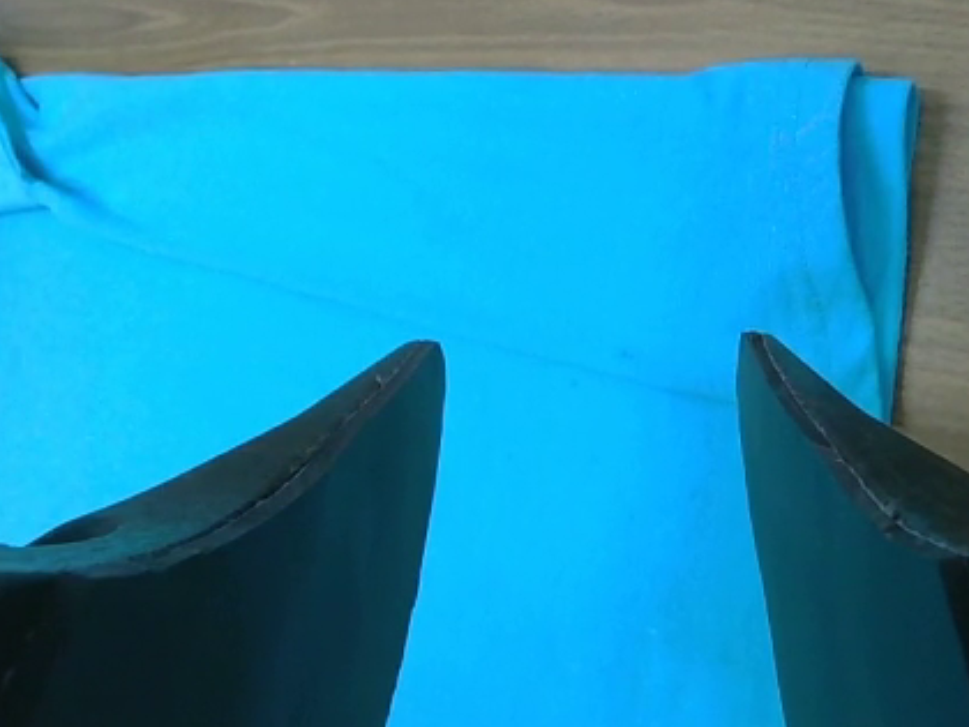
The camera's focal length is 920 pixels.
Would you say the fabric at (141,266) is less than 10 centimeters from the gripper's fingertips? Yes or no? No.
